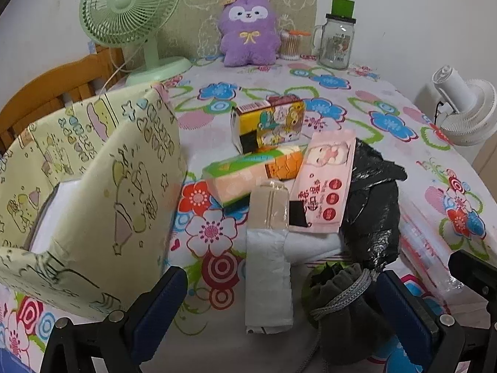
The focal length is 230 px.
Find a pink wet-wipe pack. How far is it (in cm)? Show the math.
Pixel: (323, 182)
Endpoints: (297, 174), (350, 185)
Span in pixels = √((350 - 297)² + (185 - 174)²) = 54 px
Actual span ≈ 3.9 cm
Depth = focal length × actual span / span in pixels = 230 × 3.9 / 54 = 16.6 cm
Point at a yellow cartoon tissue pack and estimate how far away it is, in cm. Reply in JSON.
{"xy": [268, 125], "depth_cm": 21.5}
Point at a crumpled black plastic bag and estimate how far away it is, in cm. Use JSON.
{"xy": [373, 204], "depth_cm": 14.7}
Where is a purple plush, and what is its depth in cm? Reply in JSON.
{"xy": [249, 31], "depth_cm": 39.1}
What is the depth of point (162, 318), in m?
0.078
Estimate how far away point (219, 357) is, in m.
0.112
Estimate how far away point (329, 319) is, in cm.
10.9
